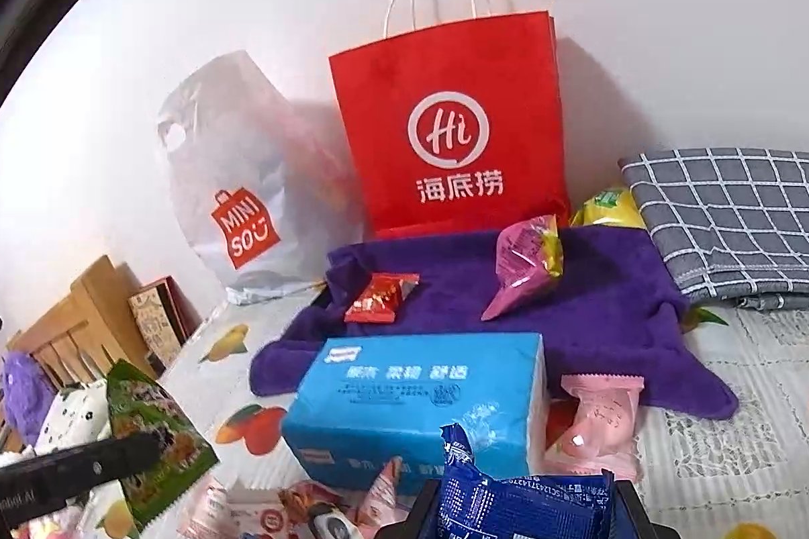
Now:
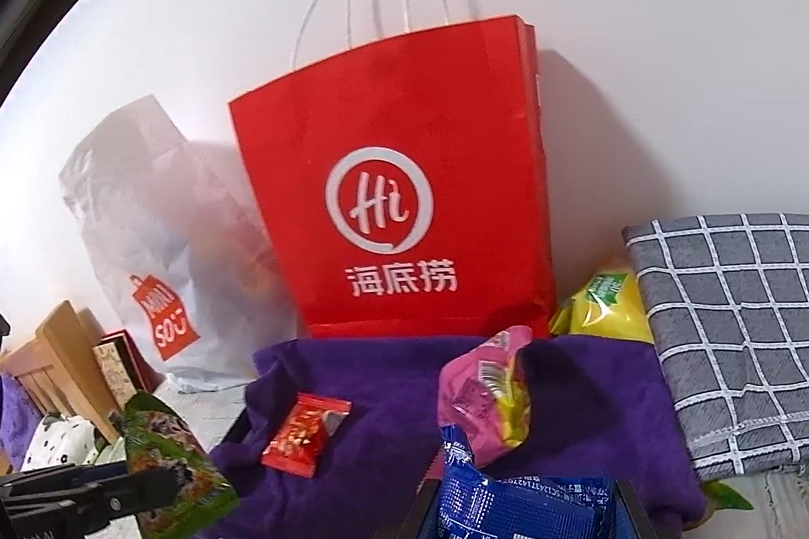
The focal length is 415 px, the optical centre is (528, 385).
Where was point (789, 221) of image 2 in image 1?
[744, 153]
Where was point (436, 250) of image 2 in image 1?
[489, 164]
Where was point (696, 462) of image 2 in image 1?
[682, 291]
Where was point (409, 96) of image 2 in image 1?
[476, 59]
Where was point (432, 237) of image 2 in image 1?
[487, 155]
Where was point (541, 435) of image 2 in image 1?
[569, 284]
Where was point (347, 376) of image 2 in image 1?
[410, 265]
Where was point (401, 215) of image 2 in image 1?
[465, 139]
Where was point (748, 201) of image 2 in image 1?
[713, 141]
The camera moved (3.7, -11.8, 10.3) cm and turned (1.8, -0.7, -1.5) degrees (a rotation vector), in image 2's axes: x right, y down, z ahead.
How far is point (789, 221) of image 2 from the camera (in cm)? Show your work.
Match in image 1: (744, 153)
Lens distortion: too large to triangulate
Depth by eye ≈ 31.3 cm
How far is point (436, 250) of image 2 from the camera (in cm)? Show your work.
Match in image 1: (489, 164)
Lens distortion: too large to triangulate
Depth by eye ≈ 28.5 cm
